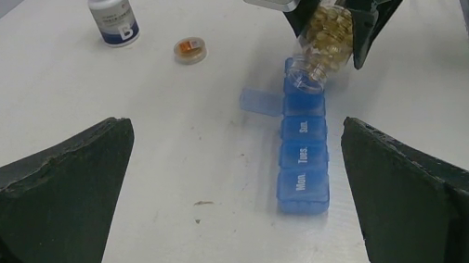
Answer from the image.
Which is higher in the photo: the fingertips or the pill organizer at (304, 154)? the fingertips
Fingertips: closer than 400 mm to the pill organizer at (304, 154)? yes
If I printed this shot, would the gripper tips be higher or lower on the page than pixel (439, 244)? higher
